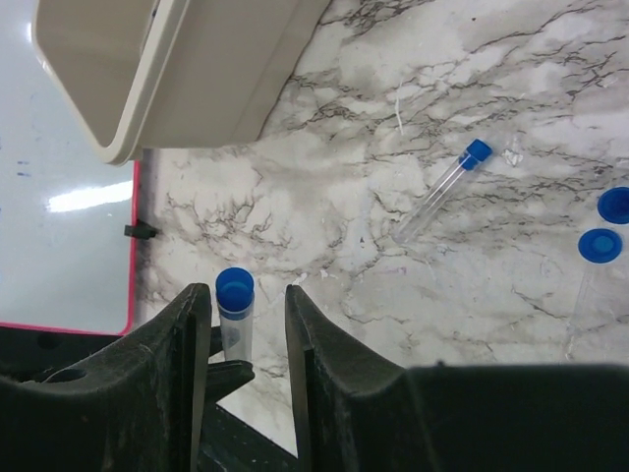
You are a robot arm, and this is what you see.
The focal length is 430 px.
Is rightward gripper motion going to take it away from the blue cap seen at <622, 204>?
[1] Yes
[2] No
2
When the blue cap seen at <622, 204> is moved to the small round blue-ended vial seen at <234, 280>, does it go right or left in the photo?
[1] left
[2] right
1
Toward the small round blue-ended vial in the image: is the blue cap seen at <622, 204> moved up or down?
[1] down
[2] up
1
